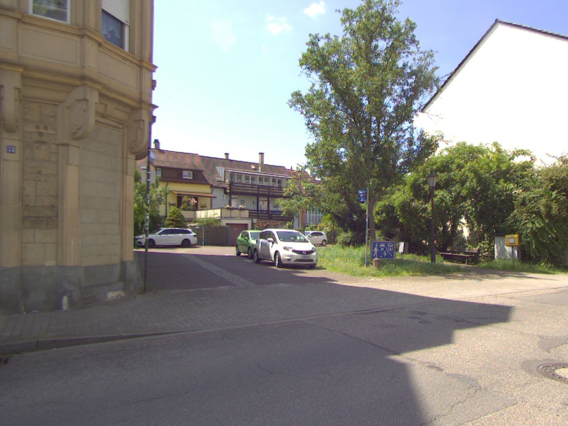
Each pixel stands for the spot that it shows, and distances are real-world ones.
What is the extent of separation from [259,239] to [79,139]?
1057cm

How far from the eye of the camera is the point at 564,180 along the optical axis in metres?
15.2

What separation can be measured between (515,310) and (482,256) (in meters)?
12.0

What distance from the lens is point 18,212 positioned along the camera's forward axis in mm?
7723

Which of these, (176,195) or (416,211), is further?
(176,195)

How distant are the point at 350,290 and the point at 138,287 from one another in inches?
198

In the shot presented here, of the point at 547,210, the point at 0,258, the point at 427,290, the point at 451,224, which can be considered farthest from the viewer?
the point at 451,224

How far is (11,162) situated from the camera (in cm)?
766

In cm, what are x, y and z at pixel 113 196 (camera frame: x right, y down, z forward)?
(-363, -33, 914)

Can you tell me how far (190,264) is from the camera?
1580cm

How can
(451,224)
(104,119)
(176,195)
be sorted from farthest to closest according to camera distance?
1. (176,195)
2. (451,224)
3. (104,119)

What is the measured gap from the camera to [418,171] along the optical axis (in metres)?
21.9

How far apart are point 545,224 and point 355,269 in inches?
343

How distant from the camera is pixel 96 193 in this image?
28.7 feet

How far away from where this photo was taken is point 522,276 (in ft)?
43.0

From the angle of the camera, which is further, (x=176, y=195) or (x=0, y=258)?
(x=176, y=195)

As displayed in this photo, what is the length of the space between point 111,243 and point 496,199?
16055mm

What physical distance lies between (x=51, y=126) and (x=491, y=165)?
17443 millimetres

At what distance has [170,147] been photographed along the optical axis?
47.6m

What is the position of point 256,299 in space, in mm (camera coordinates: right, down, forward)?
(-572, 1795, 8914)

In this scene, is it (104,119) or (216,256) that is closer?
(104,119)

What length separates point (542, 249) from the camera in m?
16.1

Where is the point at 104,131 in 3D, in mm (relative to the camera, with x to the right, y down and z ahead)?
(-3704, -1625, 8939)
